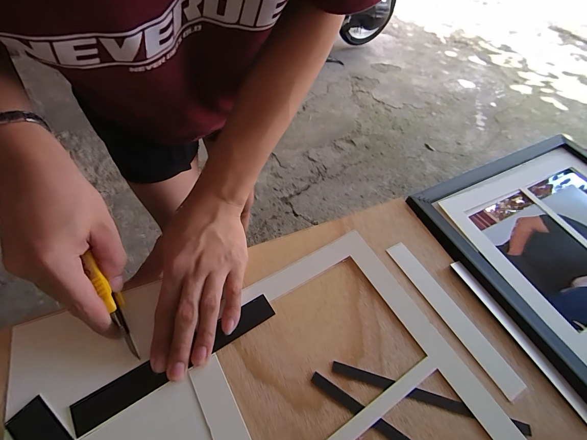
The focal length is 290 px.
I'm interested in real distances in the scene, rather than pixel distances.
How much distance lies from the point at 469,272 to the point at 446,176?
1.453 meters

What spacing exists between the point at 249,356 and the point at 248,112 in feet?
0.784

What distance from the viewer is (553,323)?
0.307 metres

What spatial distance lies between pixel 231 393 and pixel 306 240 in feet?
0.565

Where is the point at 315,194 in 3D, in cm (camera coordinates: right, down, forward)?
(10.7, -12.4, 138.1)

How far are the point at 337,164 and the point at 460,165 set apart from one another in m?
0.727

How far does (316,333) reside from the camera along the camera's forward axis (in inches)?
11.04

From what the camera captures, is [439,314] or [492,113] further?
[492,113]

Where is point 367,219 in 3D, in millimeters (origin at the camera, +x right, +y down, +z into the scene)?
(94, -1, 367)

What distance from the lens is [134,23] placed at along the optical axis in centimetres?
20.3

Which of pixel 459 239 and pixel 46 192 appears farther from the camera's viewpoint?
pixel 459 239

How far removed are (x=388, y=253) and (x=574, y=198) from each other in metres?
0.346

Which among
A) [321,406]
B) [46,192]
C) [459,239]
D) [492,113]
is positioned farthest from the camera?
[492,113]

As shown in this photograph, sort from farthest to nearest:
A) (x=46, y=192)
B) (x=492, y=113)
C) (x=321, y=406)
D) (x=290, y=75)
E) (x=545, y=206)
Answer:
(x=492, y=113) > (x=545, y=206) > (x=290, y=75) > (x=321, y=406) > (x=46, y=192)

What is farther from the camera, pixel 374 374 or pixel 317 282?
pixel 317 282

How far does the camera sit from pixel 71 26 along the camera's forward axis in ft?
0.622

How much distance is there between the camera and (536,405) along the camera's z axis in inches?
10.37

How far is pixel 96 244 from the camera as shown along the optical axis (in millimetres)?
247

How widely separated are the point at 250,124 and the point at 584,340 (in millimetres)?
419

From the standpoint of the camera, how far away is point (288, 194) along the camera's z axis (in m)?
1.383

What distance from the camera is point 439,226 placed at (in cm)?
36.3

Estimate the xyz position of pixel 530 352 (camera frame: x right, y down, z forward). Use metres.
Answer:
(0.237, 0.133, 0.287)

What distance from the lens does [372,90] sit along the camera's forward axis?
6.651ft
